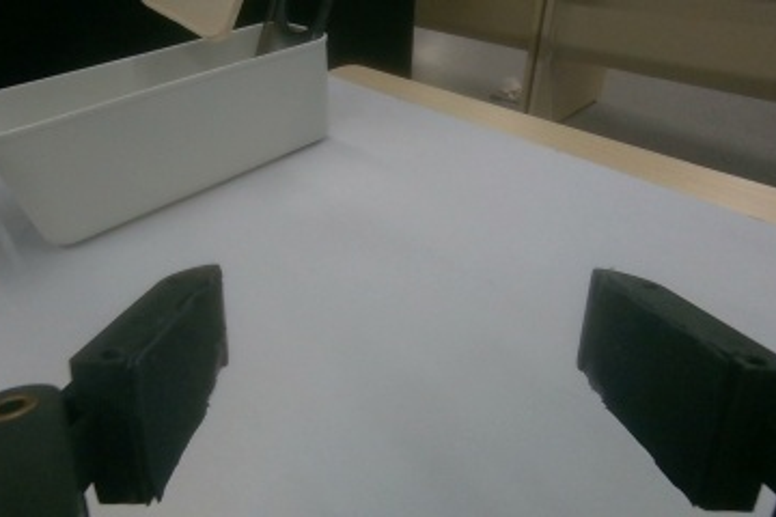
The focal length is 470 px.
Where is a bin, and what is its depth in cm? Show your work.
Location: (149, 119)
Edge pixels: (0, 175), (327, 93)
Size in pixels = sqrt((327 - 0)^2 + (175 - 93)^2) = 337 px
True size: about 25.6 cm
Distance = focal length * true size / size in pixels = 470 * 25.6 / 337 = 35.7 cm
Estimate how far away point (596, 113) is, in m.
2.048
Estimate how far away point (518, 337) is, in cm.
25.8
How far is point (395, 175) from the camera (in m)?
0.403
